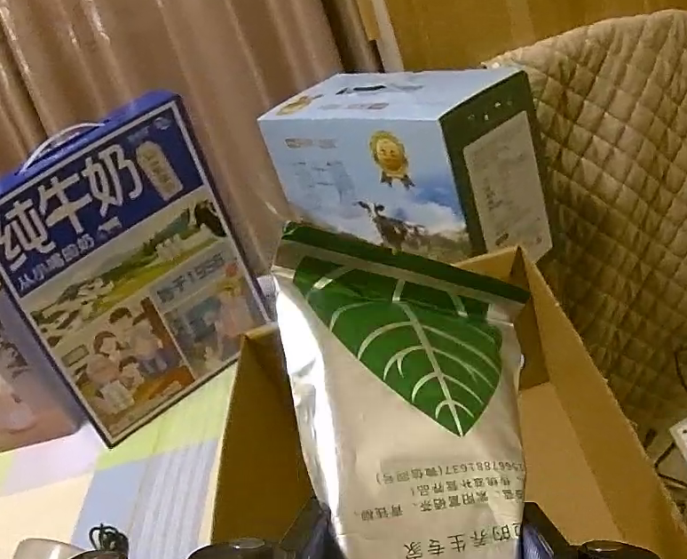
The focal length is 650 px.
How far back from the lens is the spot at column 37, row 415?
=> 26.4 inches
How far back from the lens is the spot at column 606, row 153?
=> 27.6 inches
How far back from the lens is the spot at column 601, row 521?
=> 15.0 inches
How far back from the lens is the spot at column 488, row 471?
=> 4.7 inches
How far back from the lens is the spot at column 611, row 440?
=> 12.8 inches
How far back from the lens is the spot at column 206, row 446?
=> 23.3 inches
